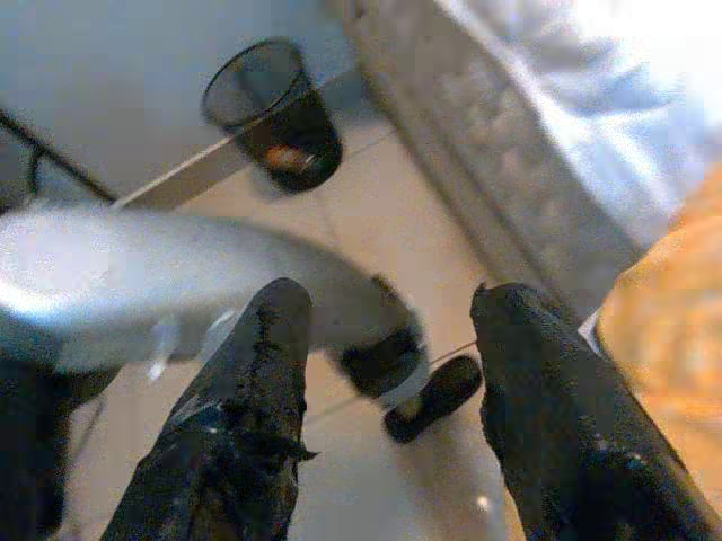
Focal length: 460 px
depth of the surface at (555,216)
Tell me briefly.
Close to 39.8 cm.
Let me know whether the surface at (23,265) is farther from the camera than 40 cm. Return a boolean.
false
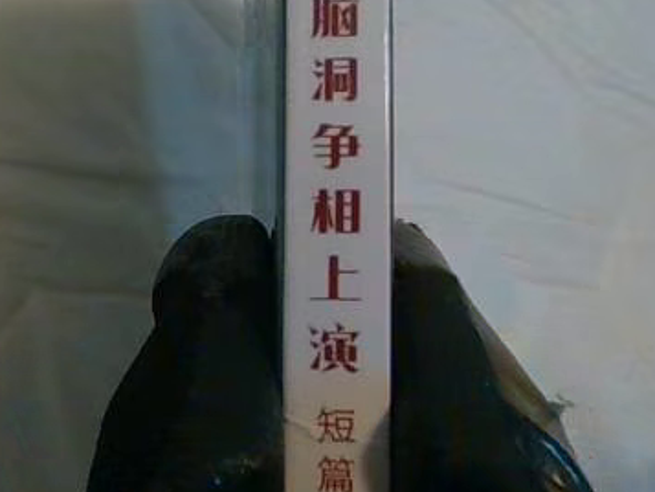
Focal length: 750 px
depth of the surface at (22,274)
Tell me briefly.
Close to 18.8 cm.
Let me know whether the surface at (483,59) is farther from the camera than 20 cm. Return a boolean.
true
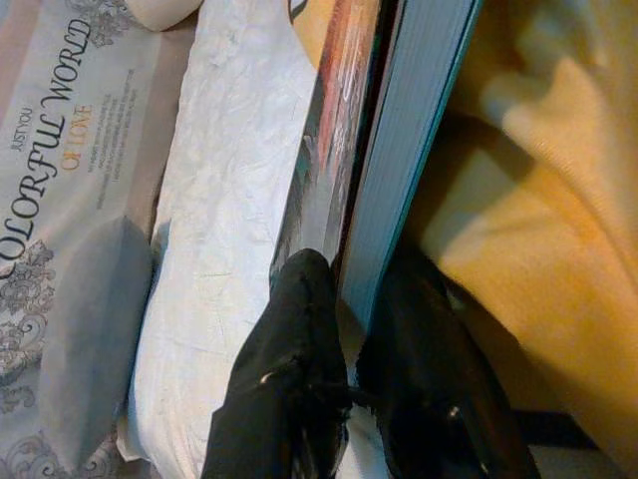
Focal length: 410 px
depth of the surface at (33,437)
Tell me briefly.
Close to 79.4 cm.
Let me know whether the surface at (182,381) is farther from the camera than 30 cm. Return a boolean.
true
